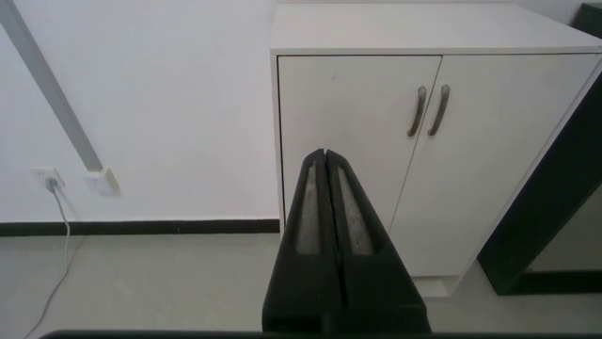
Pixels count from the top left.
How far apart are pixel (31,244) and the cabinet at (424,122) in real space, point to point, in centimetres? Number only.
141.1
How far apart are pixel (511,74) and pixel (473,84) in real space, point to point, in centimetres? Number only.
5.9
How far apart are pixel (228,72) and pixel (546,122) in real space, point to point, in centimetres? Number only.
68.3
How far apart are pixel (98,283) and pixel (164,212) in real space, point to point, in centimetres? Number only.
31.2
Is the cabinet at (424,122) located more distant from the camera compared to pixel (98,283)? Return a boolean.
false
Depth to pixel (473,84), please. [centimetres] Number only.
50.0
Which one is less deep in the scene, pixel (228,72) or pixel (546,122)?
pixel (546,122)
